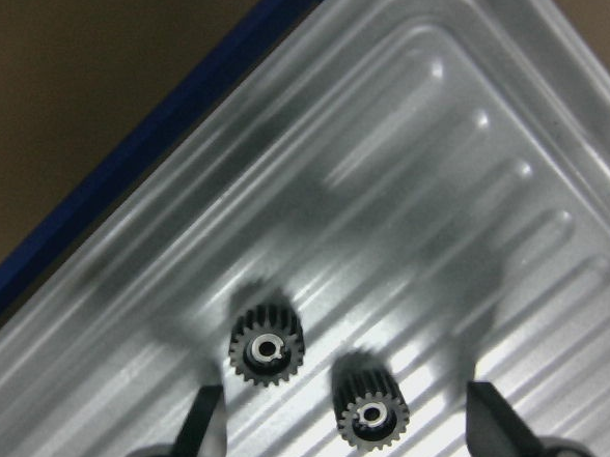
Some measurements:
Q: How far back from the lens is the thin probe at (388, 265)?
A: no thin probe visible
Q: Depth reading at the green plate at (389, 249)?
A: not in view
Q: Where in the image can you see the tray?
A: (441, 178)
